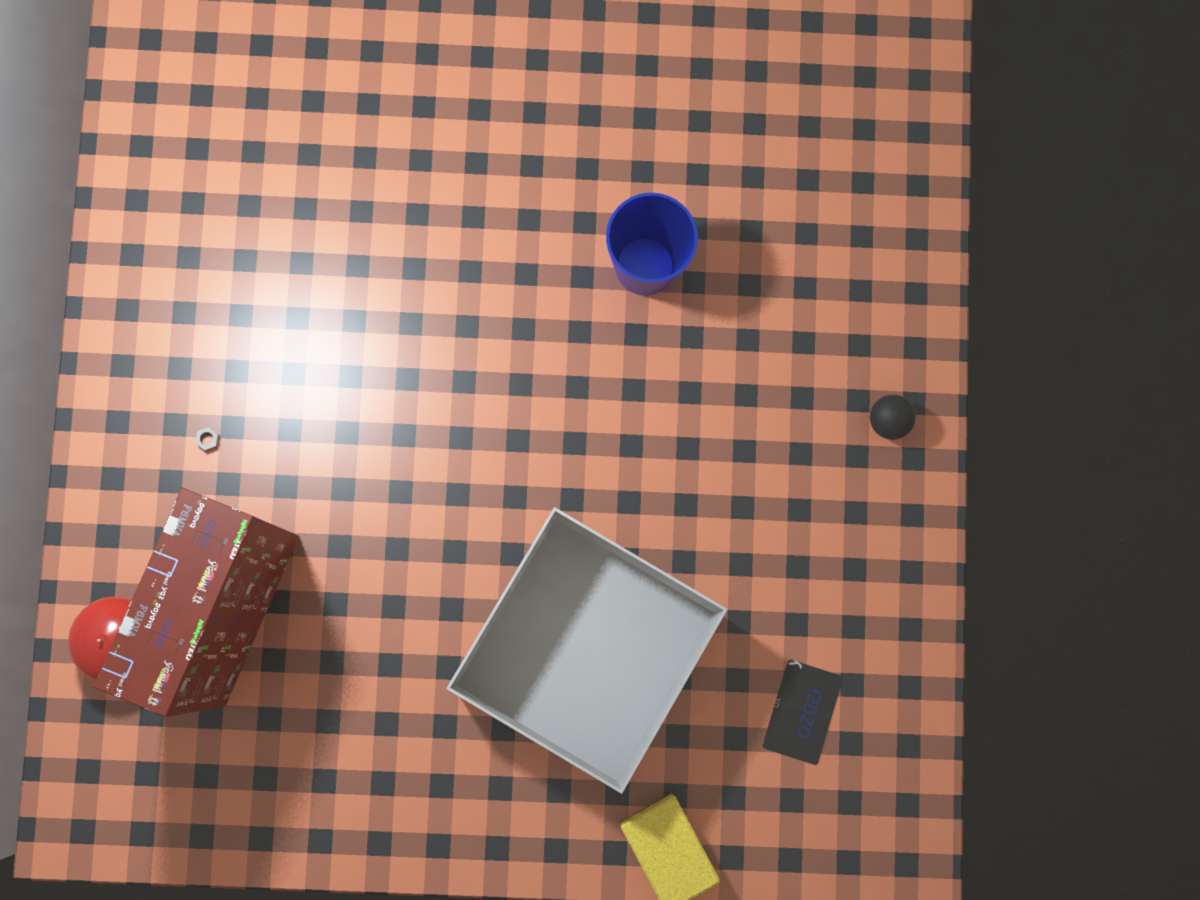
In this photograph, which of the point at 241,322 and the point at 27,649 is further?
the point at 27,649

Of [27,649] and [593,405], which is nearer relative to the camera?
[593,405]

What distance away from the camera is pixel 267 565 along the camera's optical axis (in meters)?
1.32

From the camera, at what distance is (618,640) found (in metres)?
1.40

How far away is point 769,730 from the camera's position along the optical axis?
1.40 metres

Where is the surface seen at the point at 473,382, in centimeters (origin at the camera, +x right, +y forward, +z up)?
(-12.0, 143.3, 6.4)

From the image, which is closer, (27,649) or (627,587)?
(627,587)

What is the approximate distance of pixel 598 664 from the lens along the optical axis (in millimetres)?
1399

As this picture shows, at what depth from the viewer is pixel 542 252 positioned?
1.45 meters

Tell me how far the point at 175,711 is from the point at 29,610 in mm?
478

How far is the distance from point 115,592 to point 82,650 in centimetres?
8.6

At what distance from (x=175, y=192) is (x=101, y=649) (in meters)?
0.44

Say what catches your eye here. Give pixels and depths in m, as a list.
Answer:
- box [196,608]: 1.184 m
- nut [202,434]: 1.412 m

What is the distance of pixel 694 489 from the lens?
4.678 ft

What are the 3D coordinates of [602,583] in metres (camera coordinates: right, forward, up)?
(0.002, 1.409, -0.125)

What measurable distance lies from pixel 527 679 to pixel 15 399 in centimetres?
60.0

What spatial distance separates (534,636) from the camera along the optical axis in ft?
4.60

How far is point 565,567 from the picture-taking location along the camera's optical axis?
1.41 metres
